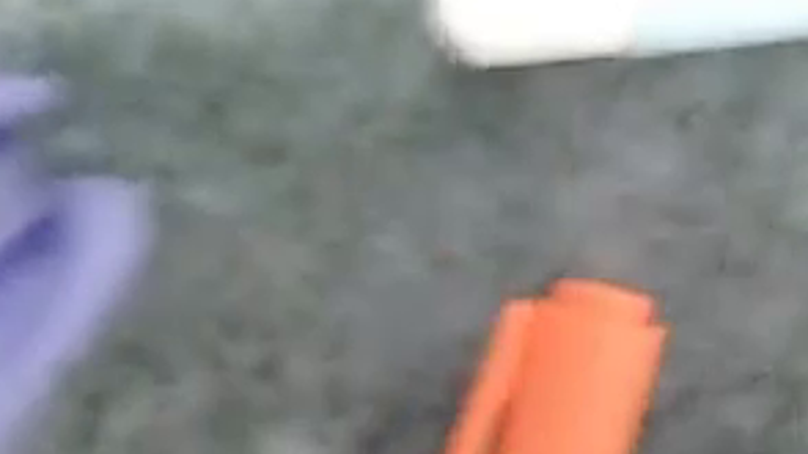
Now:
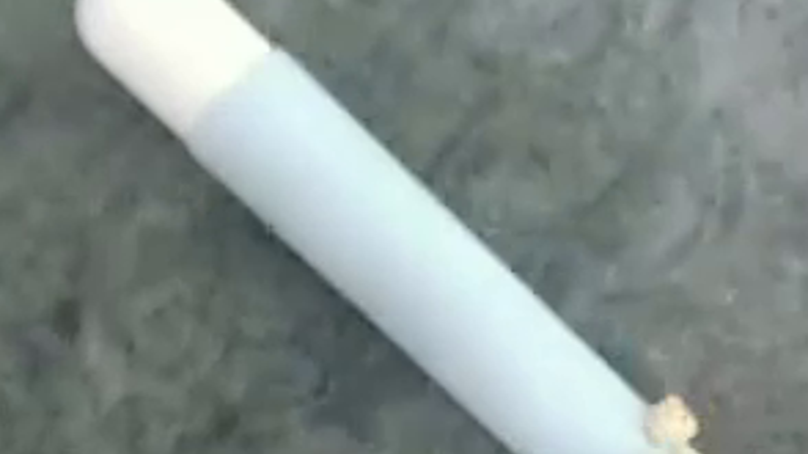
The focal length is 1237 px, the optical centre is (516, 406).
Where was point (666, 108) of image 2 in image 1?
out of view
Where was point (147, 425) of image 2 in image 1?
out of view
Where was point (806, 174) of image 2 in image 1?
out of view
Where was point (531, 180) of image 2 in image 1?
out of view
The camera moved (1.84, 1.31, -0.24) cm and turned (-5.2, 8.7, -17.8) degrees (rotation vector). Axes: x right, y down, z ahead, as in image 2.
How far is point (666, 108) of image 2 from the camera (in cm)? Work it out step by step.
Match in image 1: out of view, so can't triangulate
Estimated depth ≈ 11.4 cm
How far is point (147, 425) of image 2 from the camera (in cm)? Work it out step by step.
Match in image 1: out of view, so can't triangulate
Estimated depth ≈ 12.1 cm
